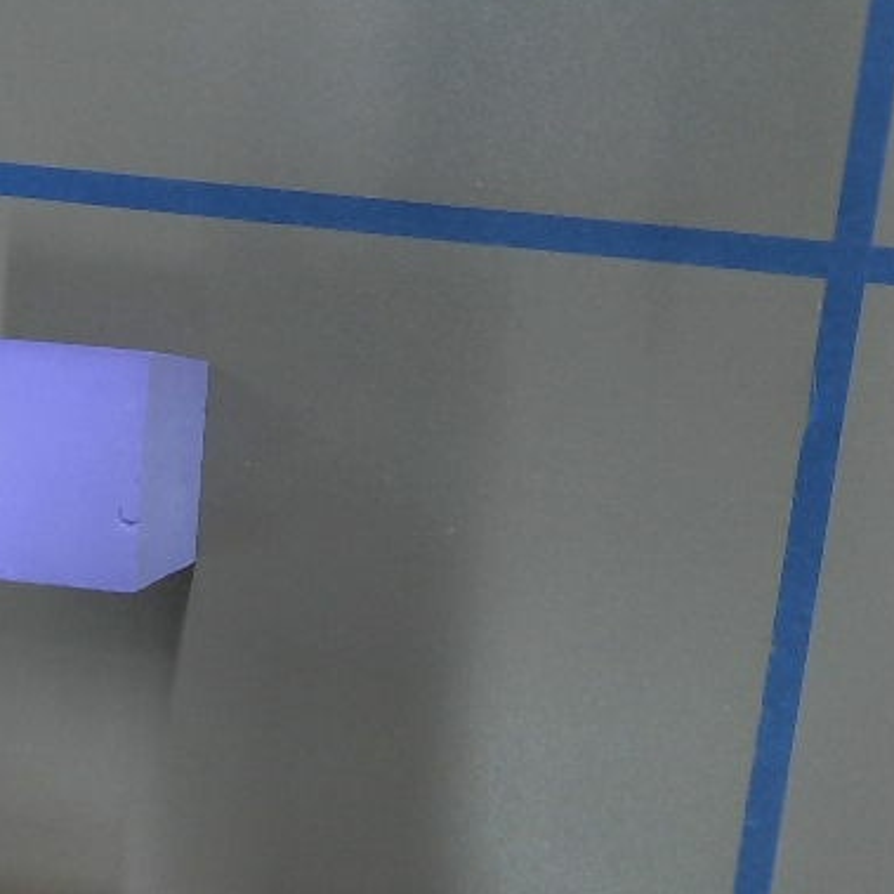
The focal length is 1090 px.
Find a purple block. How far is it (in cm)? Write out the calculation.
Position in the image: (53, 454)
Opposite edges: (44, 584), (66, 345)
Apparent size = sqrt((66 - 44)^2 + (584 - 345)^2) = 240 px
True size ≈ 6.0 cm
Distance = focal length * true size / apparent size = 1090 * 6.0 / 240 = 27.2 cm
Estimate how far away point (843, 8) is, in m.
0.297
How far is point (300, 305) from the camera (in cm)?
32.1
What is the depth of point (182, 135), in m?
0.324
